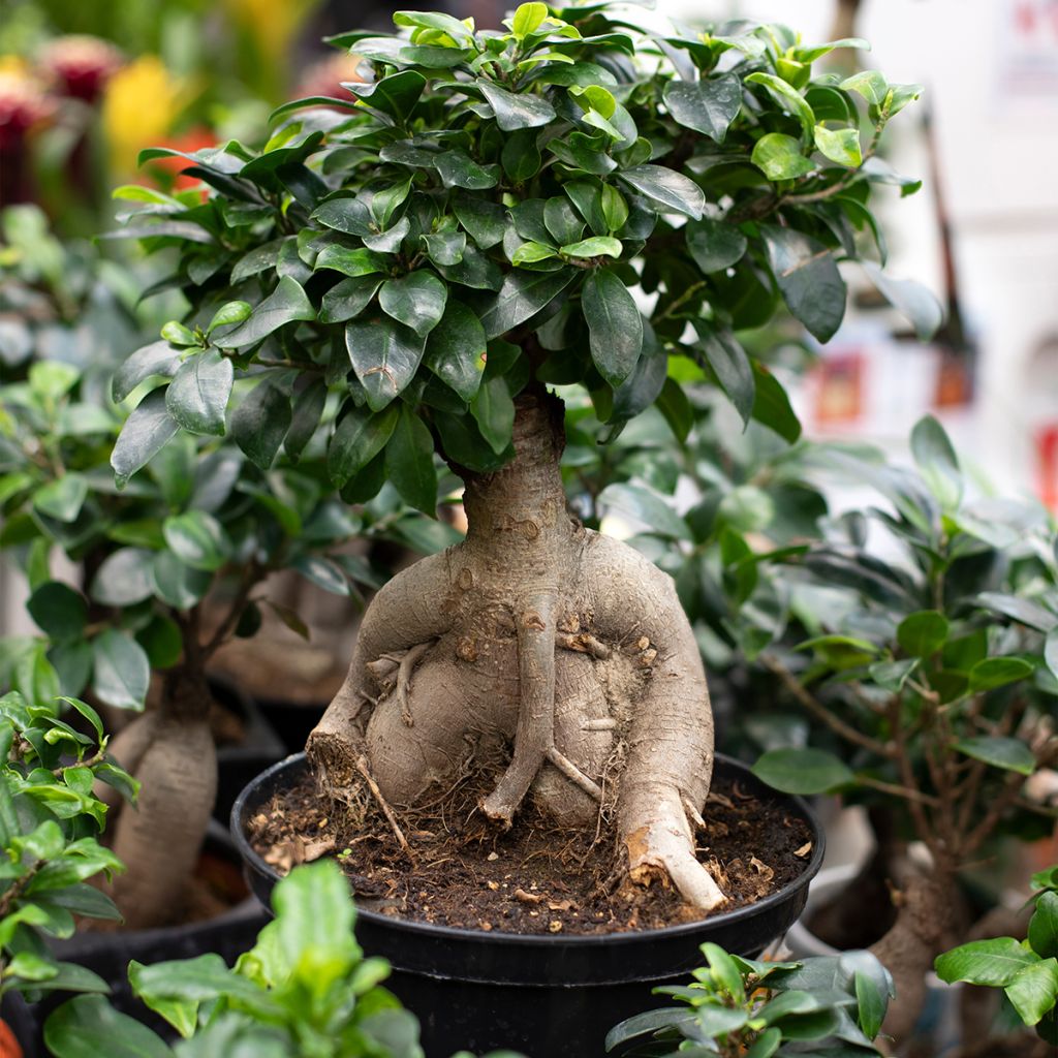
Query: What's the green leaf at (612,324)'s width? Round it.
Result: around 0.02m
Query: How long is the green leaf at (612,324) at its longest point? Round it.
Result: around 0.04m
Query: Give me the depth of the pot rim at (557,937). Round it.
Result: around 0.70m
